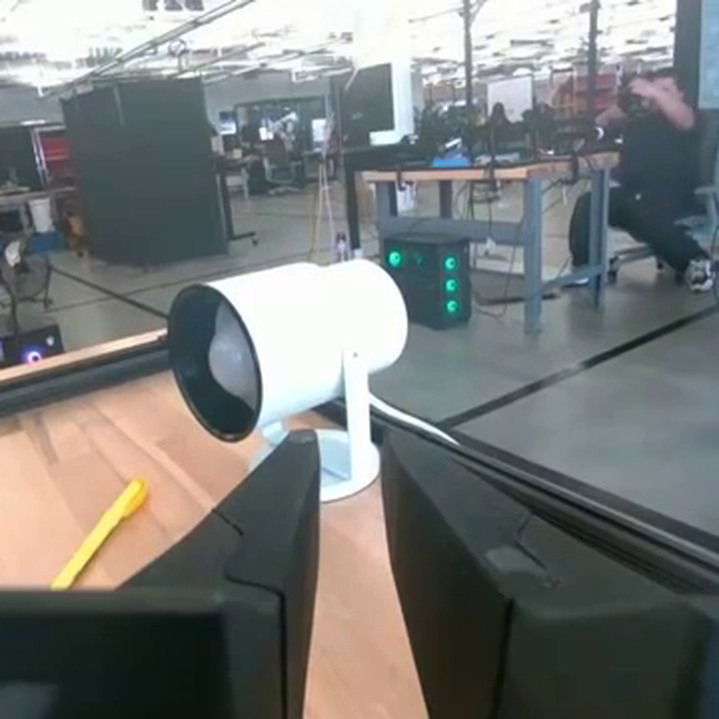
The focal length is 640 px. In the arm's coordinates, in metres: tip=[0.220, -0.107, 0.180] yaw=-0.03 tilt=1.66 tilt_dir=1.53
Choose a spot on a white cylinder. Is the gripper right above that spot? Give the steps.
White cylinder: pixel (288, 360)
Going straight down, the gripper lands: below the picture
Offset right in the picture ≈ -0.021 m
Offset up in the picture ≈ 0.297 m
Picture right, in the arm's axes = (cos(yaw), sin(yaw)) = (cos(-0.03), sin(-0.03)) = (1.000, -0.030)
Picture up, in the arm's axes = (-sin(yaw), cos(yaw)) = (0.030, 1.000)
Move = offset right · picture right + offset up · picture up = -0.021 · (1.000, -0.030) + 0.297 · (0.030, 1.000) = (-0.012, 0.298) m
Target = tip + move = (0.220, -0.107) + (-0.012, 0.298) = (0.208, 0.191) m
Length of the move = √((-0.012)² + 0.298²) = 0.298 m
Lined up (within 0.02 m)? 0.298 ≥ 0.02, so no
